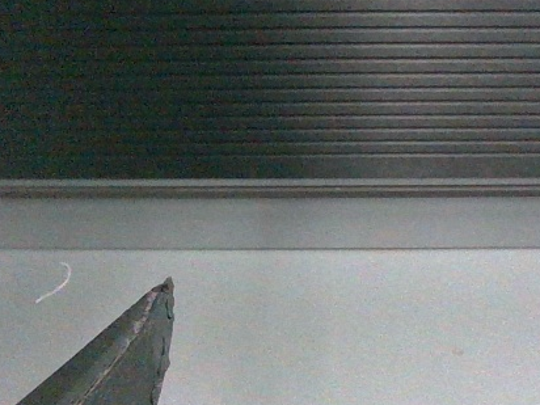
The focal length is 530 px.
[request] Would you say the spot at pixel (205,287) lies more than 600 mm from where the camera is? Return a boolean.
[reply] True
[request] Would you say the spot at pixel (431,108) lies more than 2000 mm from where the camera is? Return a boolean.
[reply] False
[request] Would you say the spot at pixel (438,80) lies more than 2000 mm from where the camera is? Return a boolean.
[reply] False
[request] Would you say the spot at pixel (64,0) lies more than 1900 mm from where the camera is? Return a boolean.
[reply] False
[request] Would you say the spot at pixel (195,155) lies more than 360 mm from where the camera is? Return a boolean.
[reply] True
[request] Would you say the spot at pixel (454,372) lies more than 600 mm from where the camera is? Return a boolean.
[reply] True
